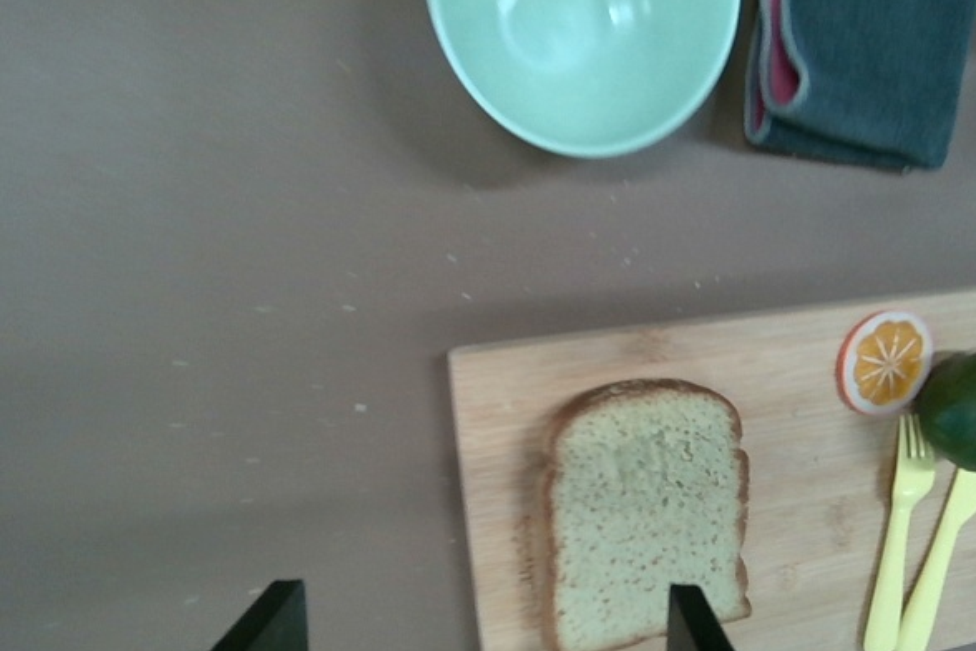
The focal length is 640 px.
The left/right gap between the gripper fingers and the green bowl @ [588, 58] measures 3.5 centimeters to the right.
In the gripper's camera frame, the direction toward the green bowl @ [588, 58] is up.
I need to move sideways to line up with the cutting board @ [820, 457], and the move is 17.2 centimeters to the right.
